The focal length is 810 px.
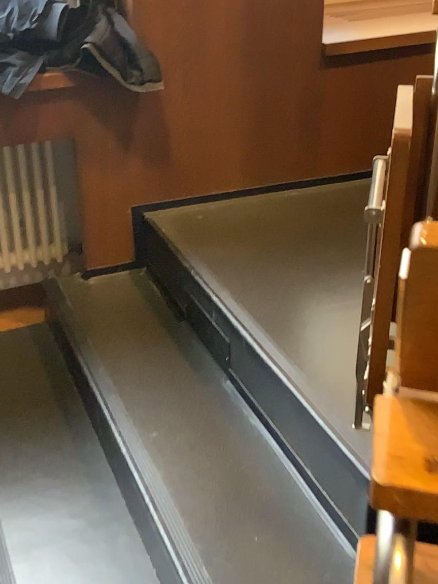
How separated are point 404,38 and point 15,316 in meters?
1.57

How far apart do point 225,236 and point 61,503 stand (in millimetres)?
885

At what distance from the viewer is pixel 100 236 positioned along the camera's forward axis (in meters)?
2.48

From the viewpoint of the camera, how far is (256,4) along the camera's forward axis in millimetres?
2302

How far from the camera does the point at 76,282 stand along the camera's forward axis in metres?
2.50

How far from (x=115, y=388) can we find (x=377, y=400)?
1442 mm

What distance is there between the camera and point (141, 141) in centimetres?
237

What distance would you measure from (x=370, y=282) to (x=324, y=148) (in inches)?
62.4

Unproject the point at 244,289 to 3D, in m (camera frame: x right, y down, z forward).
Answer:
(0.06, -0.01, 2.06)

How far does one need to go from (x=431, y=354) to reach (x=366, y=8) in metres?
2.70

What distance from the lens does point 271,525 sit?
1.61 m

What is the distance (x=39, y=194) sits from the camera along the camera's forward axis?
2.62 metres

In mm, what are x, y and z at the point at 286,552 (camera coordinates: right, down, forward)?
(123, 478, 1554)

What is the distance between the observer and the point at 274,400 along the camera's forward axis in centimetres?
172

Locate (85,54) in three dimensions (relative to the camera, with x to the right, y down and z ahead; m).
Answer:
(-0.37, -0.65, 2.17)

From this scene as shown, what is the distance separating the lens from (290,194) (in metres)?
2.65

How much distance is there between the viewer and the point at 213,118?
243cm
